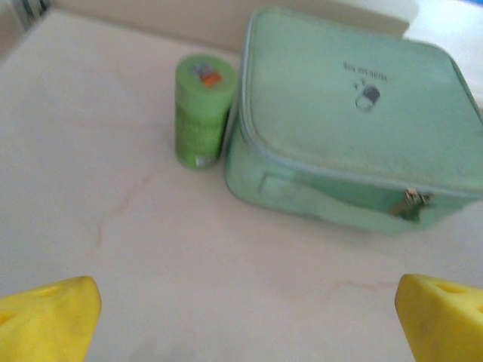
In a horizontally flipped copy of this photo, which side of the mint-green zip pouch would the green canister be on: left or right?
Right

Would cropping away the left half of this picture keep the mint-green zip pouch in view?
Yes

